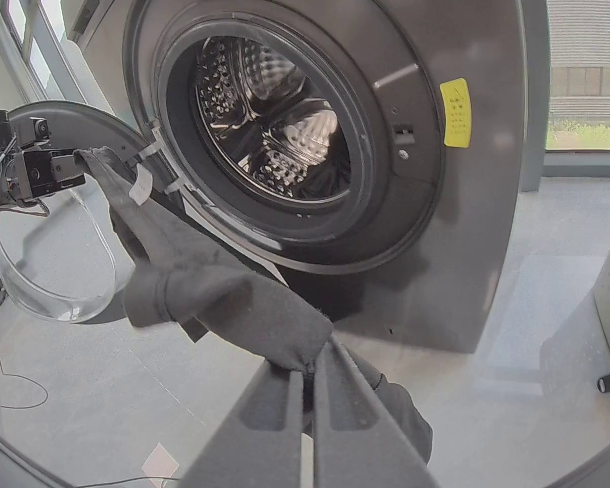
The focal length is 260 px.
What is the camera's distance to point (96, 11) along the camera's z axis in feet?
0.67

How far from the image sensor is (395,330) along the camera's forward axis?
0.47 meters

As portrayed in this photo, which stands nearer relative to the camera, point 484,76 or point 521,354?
point 484,76

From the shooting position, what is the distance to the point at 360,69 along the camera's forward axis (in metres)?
0.17

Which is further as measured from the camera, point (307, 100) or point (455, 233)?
point (307, 100)

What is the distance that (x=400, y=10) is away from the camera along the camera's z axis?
12.1 centimetres

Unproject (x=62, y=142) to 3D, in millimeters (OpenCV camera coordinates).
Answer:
(-374, -136, 290)

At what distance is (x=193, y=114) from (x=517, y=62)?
42.7 centimetres

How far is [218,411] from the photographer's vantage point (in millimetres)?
544

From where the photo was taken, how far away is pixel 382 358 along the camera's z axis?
509 mm

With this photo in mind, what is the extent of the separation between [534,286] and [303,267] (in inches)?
19.34

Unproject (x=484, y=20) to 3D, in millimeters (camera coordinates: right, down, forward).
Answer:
(113, -130, 103)

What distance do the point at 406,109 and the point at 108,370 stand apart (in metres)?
1.04

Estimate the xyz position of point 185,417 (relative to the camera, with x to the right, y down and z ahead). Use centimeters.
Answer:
(-27.6, 42.5, 55.2)

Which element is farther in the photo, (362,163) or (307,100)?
(307,100)

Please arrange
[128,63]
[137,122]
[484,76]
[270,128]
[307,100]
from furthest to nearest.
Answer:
[270,128] > [307,100] > [137,122] > [128,63] > [484,76]

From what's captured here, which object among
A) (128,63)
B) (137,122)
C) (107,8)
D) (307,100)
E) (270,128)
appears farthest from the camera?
(270,128)

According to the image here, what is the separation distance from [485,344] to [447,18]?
53.1cm

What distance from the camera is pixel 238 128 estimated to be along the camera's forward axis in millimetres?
578

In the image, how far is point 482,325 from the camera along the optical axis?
35.0 centimetres

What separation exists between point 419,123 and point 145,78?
0.36 metres

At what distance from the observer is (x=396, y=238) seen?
294 millimetres

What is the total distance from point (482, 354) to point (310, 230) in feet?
1.32
